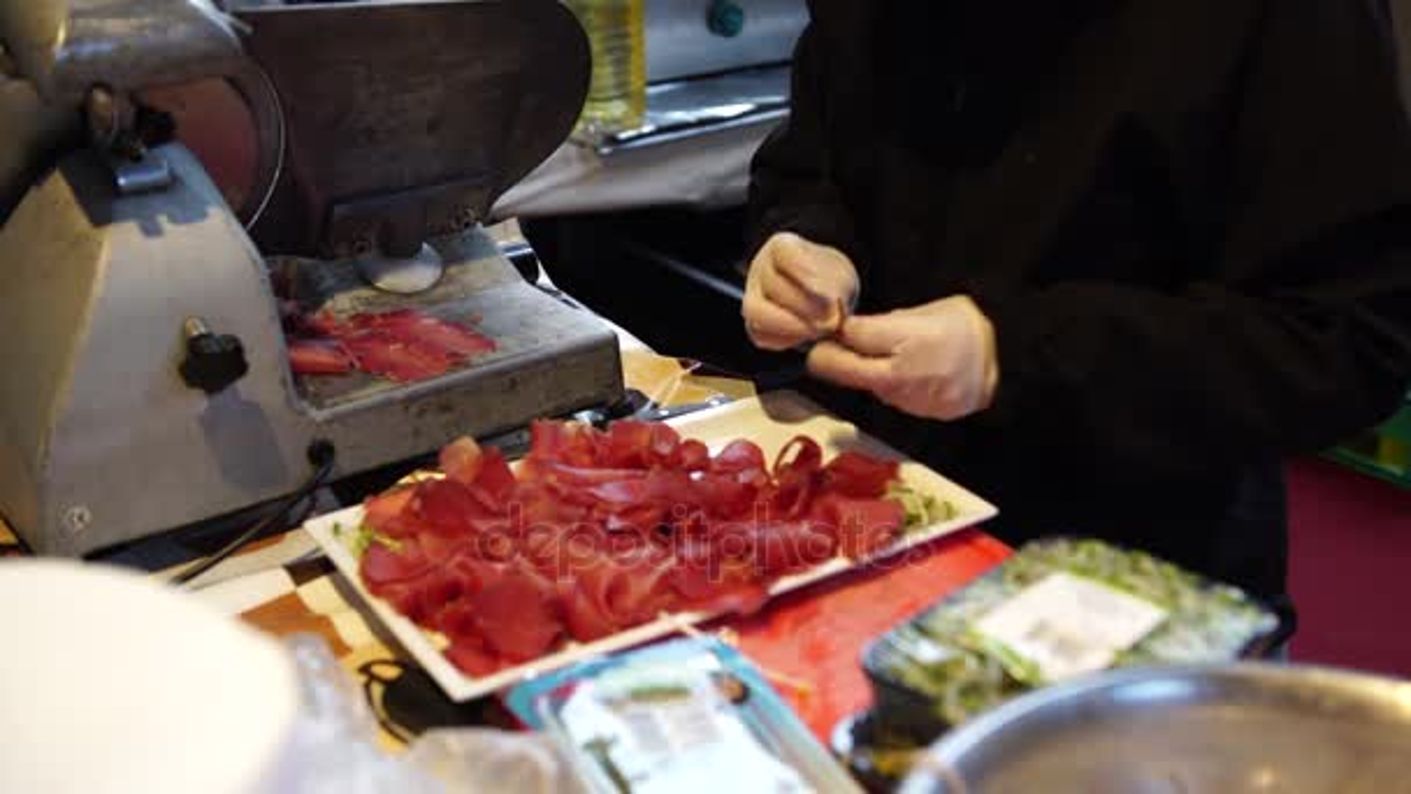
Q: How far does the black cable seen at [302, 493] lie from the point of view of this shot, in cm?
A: 118.3 cm
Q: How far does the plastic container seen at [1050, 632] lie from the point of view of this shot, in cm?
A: 92.0 cm
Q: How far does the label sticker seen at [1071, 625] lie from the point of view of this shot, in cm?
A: 92.4 cm
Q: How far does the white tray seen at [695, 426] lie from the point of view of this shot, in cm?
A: 126.9 cm
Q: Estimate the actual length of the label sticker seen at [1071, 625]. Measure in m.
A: 0.088 m
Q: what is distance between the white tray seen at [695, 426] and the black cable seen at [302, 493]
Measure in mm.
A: 251 mm
